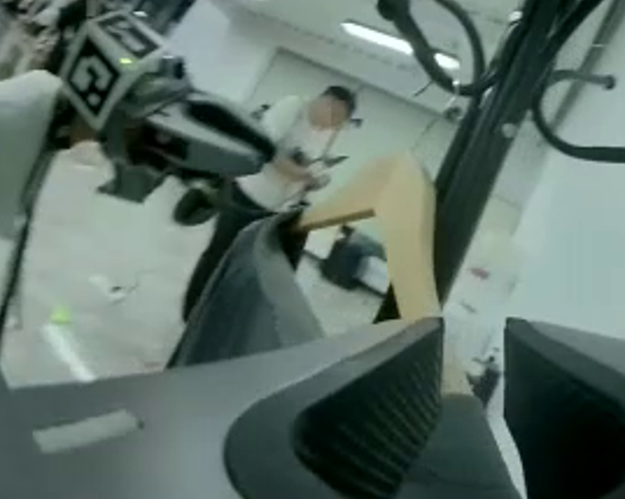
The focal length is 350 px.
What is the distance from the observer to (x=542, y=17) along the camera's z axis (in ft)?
0.650

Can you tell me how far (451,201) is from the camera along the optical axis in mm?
256

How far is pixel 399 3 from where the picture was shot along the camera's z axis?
17.9cm

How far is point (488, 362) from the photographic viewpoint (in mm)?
990

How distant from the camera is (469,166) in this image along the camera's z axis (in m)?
0.246
